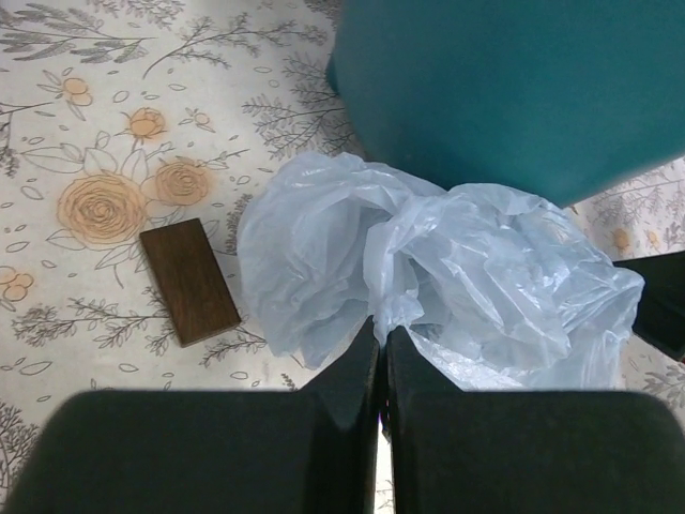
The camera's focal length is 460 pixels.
How wide should I open the fingers to get around the small brown wooden block? (in meters) Tell me briefly.
Answer: 0.030 metres
What's the distance to the small brown wooden block from the camera position? (in meters) Tell me briefly.
Answer: Estimated at 0.227 metres.
Length of the small brown wooden block (longest side)? (in meters) Tell me briefly.
Answer: That's around 0.061 metres.
